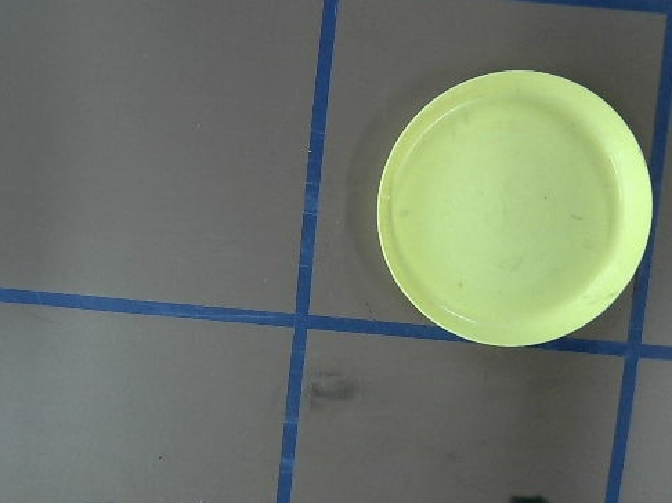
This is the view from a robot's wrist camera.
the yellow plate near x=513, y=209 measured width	187 mm
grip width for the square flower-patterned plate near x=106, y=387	not in frame
